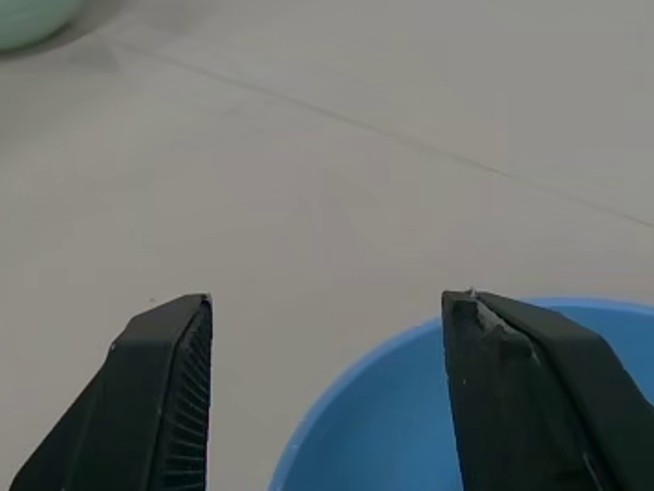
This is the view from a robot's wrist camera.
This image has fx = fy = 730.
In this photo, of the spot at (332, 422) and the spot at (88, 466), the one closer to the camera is the spot at (88, 466).
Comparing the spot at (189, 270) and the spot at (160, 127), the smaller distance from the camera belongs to the spot at (189, 270).
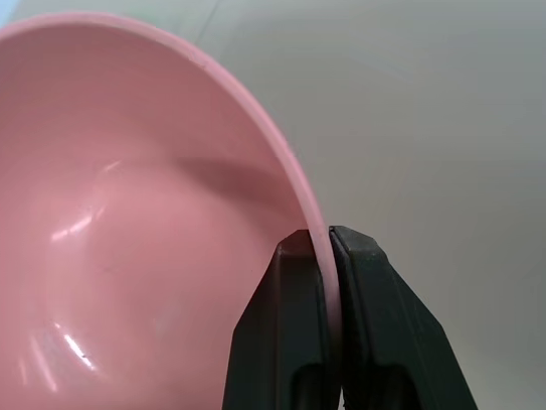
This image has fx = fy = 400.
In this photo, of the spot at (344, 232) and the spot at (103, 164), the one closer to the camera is the spot at (344, 232).
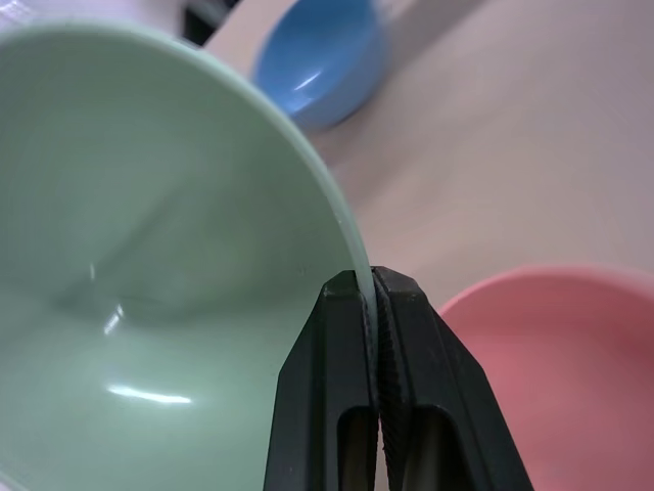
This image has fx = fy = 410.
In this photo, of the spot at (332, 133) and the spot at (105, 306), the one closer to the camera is the spot at (105, 306).
